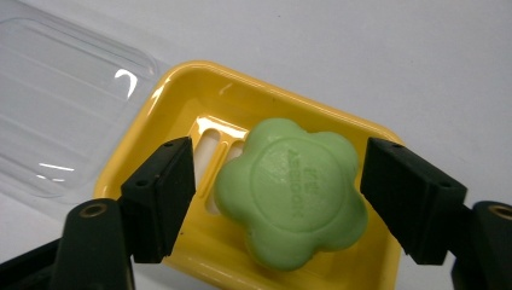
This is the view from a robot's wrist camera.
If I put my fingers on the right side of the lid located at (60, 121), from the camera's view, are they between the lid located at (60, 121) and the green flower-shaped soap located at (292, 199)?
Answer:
yes
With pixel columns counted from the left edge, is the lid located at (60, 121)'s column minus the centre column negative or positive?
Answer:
negative
